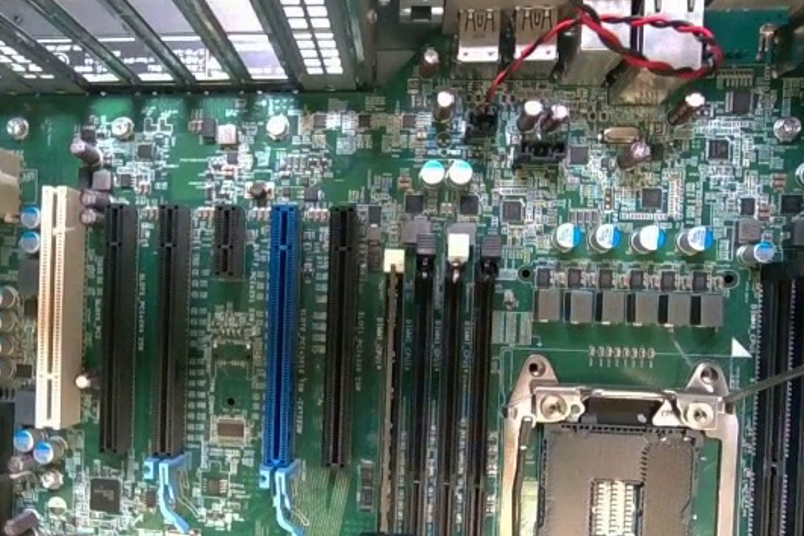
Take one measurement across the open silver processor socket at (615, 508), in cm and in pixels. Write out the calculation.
True size: about 7.8 cm
Endpoints: (498, 503), (734, 514)
Apparent size = sqrt((734 - 498)^2 + (514 - 503)^2) = 236 px
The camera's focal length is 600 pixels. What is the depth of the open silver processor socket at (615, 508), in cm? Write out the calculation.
Distance from the camera = focal length * true size / apparent size = 600 * 7.8 / 236 = 19.8 cm
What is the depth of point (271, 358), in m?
0.206
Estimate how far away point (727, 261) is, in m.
0.198
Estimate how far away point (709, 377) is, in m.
0.200
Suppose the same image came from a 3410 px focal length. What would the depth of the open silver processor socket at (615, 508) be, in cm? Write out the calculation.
Distance from the camera = focal length * true size / apparent size = 3410 * 7.8 / 236 = 112.7 cm
